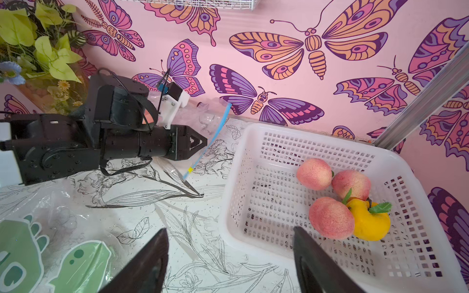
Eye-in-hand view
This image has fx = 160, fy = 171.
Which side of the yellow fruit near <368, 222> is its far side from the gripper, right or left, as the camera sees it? right
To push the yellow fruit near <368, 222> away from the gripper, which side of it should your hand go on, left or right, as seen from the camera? left
